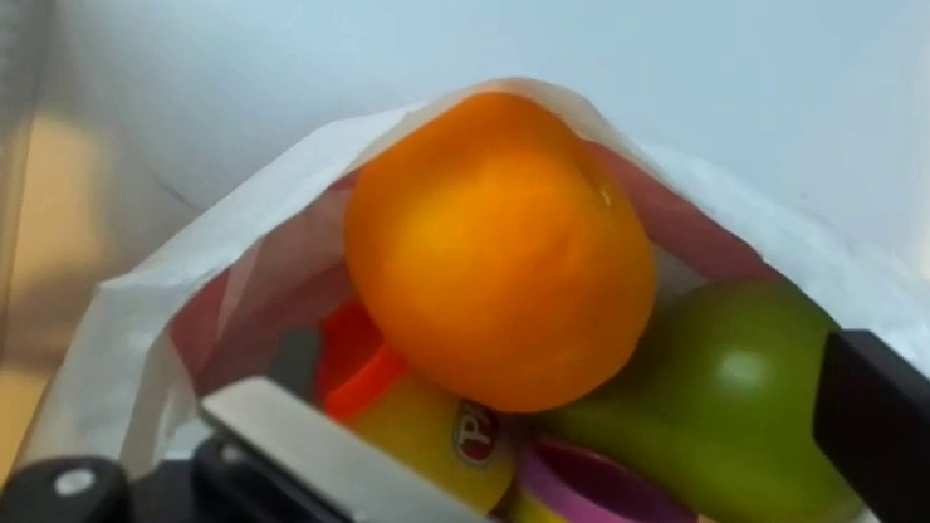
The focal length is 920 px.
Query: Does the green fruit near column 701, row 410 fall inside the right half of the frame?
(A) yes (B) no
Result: (A)
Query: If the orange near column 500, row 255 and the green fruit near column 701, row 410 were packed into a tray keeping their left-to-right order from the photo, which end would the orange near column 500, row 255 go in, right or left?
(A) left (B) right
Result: (A)
